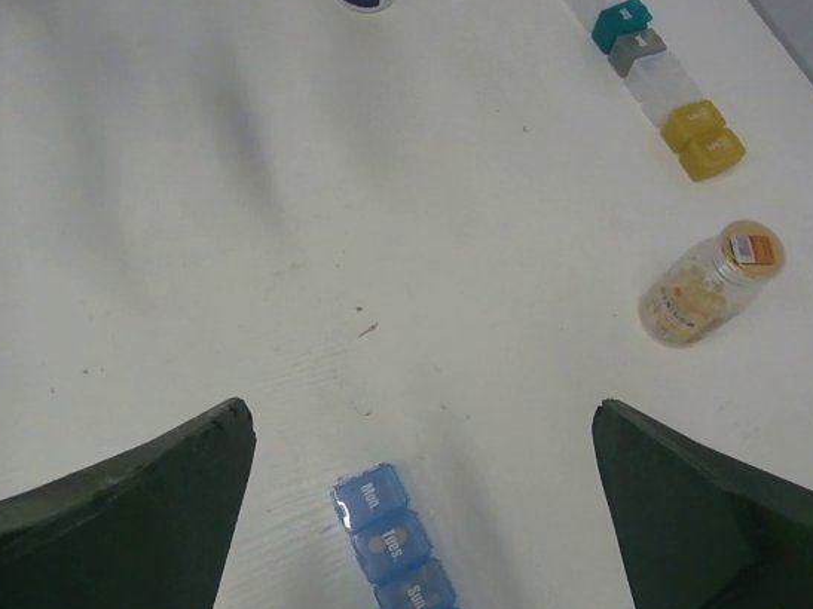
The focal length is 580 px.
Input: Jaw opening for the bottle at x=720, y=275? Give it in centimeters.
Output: 4.7
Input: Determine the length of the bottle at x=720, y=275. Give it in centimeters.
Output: 10.0
